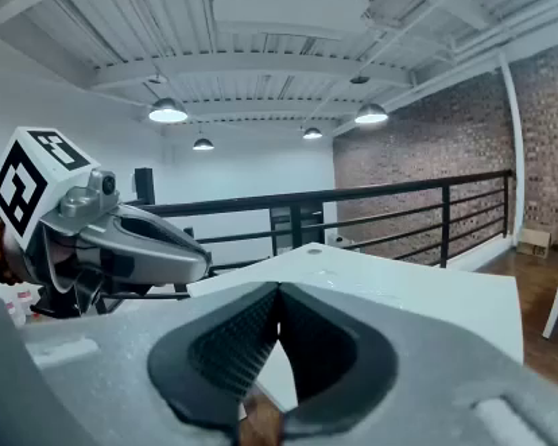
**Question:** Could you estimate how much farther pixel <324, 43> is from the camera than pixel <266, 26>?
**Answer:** In this image, pixel <324, 43> is behind pixel <266, 26> by roughly 0.71 meters.

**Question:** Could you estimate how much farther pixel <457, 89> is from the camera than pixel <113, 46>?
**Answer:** In this image, pixel <457, 89> is behind pixel <113, 46> by roughly 0.50 meters.

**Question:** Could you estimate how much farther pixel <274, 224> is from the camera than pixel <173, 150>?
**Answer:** In this image, pixel <274, 224> is behind pixel <173, 150> by roughly 1.47 meters.

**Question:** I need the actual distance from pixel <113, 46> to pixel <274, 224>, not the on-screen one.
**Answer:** In the real scene, pixel <113, 46> and pixel <274, 224> are separated by 5.73 meters, point to point.

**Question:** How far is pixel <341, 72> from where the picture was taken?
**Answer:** The distance from the camera to pixel <341, 72> is 2.50 meters.

